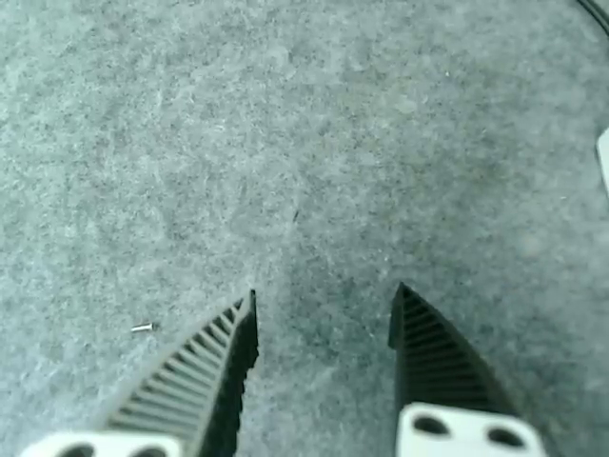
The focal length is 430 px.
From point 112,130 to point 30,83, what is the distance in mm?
51

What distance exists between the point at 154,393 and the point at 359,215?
9.3 cm

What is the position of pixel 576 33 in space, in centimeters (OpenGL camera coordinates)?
(10.2, 7.2, -15.9)

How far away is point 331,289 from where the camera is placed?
0.495 feet

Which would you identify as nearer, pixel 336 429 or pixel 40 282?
pixel 336 429

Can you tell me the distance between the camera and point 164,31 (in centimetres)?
18.8

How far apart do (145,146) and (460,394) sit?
5.79 inches

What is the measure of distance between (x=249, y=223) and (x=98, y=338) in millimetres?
70

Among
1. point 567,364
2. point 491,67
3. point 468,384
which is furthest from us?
point 491,67

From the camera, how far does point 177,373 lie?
9.3 centimetres

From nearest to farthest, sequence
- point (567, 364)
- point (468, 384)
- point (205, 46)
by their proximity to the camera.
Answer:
point (468, 384) < point (567, 364) < point (205, 46)

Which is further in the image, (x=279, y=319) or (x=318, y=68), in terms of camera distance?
(x=318, y=68)

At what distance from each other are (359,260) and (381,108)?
0.059 m

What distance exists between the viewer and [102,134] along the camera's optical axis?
0.591 ft

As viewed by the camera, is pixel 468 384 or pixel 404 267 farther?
pixel 404 267

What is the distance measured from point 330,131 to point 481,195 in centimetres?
6.0

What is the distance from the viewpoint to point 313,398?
0.144m

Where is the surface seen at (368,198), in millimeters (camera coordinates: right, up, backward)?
(24, 11, -157)

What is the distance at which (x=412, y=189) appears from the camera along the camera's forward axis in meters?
0.155

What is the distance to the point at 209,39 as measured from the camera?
0.601ft

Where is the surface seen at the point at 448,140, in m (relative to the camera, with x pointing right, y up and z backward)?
(0.054, 0.032, -0.157)

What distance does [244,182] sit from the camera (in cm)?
16.6

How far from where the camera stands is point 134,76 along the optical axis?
0.185m
